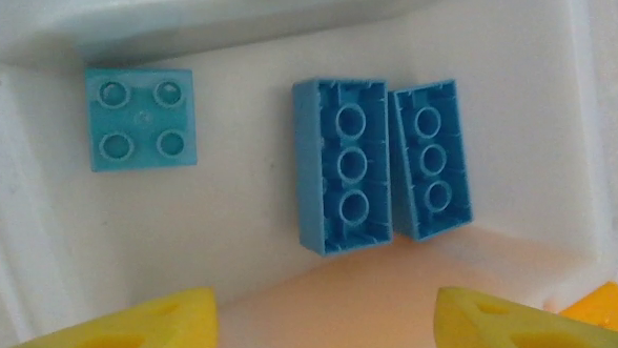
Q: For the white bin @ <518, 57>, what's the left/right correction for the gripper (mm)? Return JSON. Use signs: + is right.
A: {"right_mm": 68}
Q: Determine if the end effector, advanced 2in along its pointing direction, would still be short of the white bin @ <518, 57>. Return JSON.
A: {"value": true}
